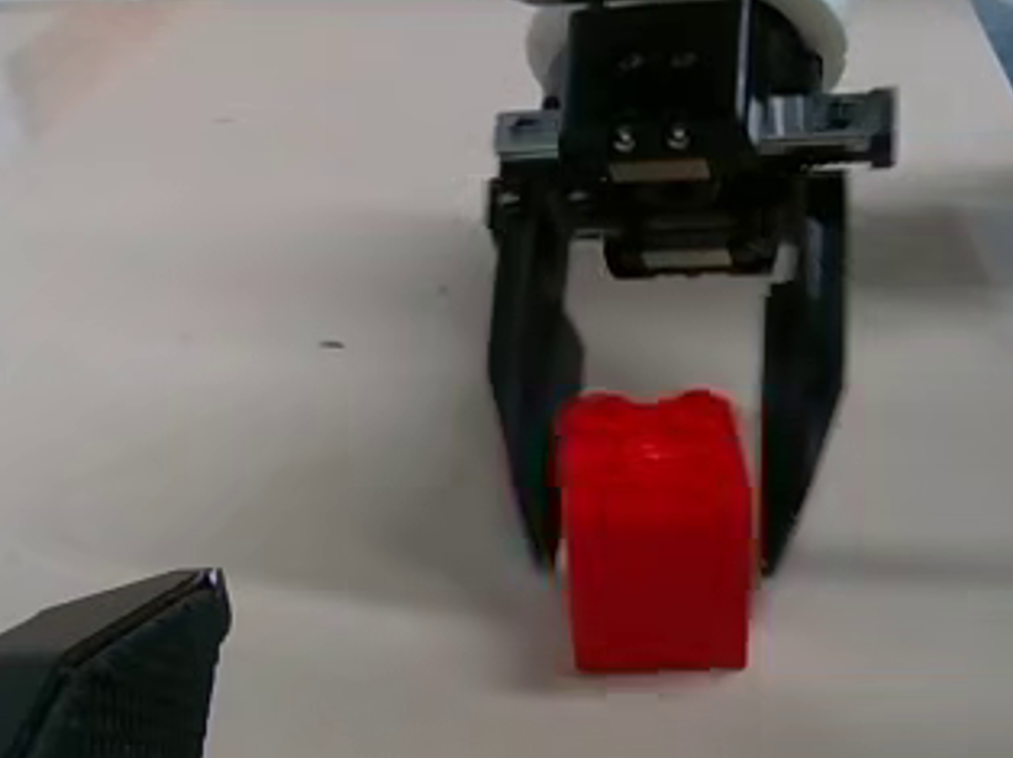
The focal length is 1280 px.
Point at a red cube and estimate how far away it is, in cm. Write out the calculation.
Position in the image: (656, 527)
Endpoints: (655, 399), (664, 673)
Size in the image = √((664 − 655)² + (673 − 399)²) = 274 px
True size ≈ 4.9 cm
Depth = focal length × true size / size in the image = 1280 × 4.9 / 274 = 22.9 cm
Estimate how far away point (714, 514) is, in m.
0.21
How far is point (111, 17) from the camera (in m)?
0.65
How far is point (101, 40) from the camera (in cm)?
61.9
